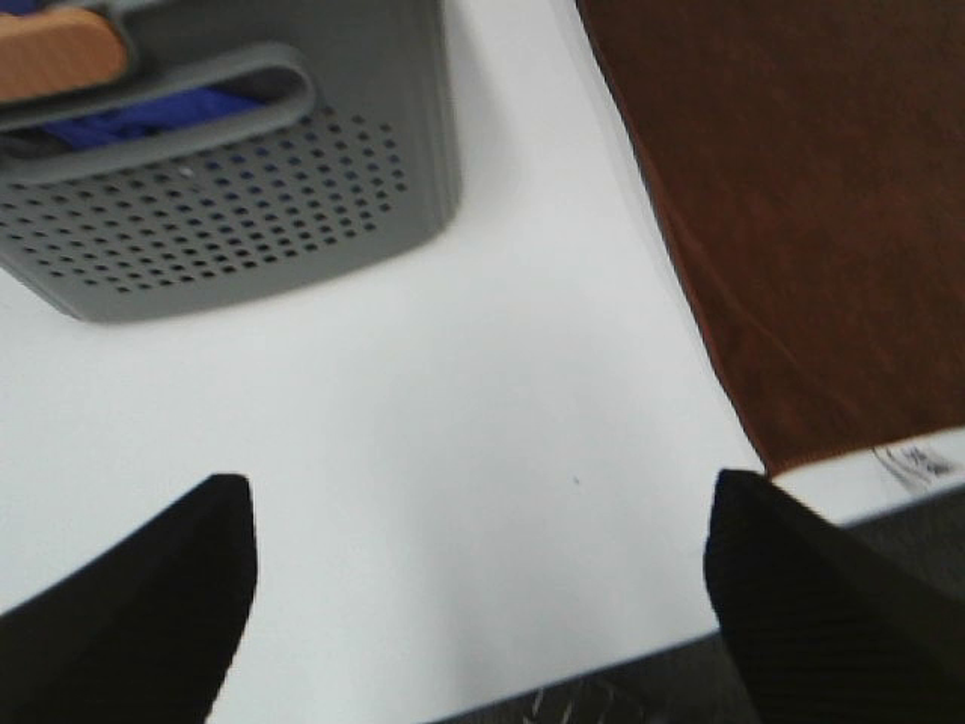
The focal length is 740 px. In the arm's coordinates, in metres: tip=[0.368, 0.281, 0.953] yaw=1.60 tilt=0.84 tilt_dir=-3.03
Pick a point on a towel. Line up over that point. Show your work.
Towel: pixel (799, 227)
Where the gripper would land: (510, 640)
Error right in the picture ≈ 0.158 m
Error up in the picture ≈ 0.205 m
Picture right, in the arm's axes = (cos(yaw), sin(yaw)) = (cos(1.60), sin(1.60)) = (-0.029, 1.000)
Picture up, in the arm's axes = (-sin(yaw), cos(yaw)) = (-1.000, -0.029)
Move = error right × picture right + error up × picture up = 0.158 × (-0.029, 1.000) + 0.205 × (-1.000, -0.029) = (-0.210, 0.152) m
New position = tip + move = (0.368, 0.281) + (-0.210, 0.152) = (0.158, 0.433) m
Length of the move = √((-0.210)² + 0.152²) = 0.259 m
Lined up already (within 0.02 m)? 0.259 ≥ 0.02, so no
